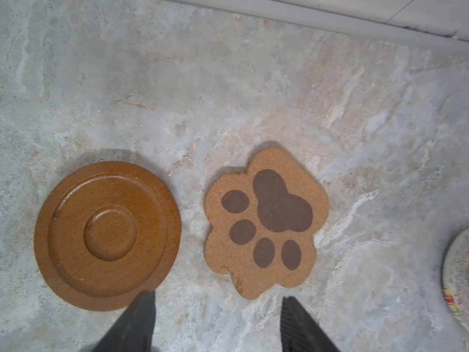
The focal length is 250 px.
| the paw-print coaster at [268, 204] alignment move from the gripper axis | right by 4.8 centimetres, then down by 4.9 centimetres |
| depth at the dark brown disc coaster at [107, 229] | 20.2 centimetres |
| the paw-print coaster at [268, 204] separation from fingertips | 14.4 centimetres |
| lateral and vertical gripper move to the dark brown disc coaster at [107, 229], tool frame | left by 8.7 centimetres, then down by 4.9 centimetres |
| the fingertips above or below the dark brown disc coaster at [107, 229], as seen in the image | below |
